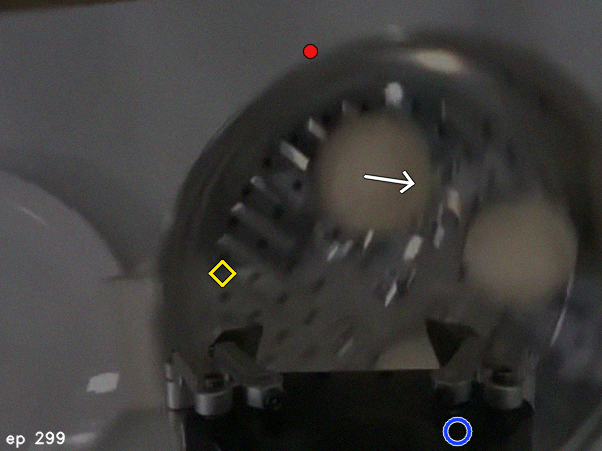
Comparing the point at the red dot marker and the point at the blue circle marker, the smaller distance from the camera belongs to the point at the blue circle marker.
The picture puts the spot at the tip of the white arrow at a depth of 10 inches.
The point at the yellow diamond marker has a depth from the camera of 12 inches.
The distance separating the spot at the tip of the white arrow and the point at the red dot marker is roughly 9 inches.
